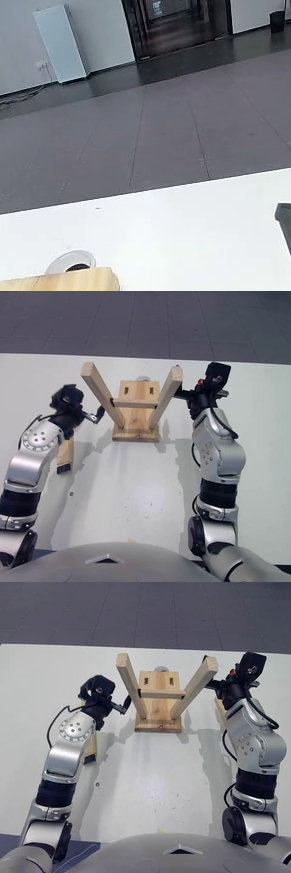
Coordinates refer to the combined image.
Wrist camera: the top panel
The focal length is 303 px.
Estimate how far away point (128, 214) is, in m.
0.395
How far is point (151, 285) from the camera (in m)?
0.283
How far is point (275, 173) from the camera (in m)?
0.397
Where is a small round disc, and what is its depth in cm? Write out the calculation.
Pixel: (77, 261)
Opposite edges: (50, 264), (94, 257)
Size in pixels = √((94 - 50)² + (264 - 257)²) = 45 px
True size ≈ 5.2 cm
Distance from the camera = focal length · true size / size in pixels = 303 · 5.2 / 45 = 35.0 cm
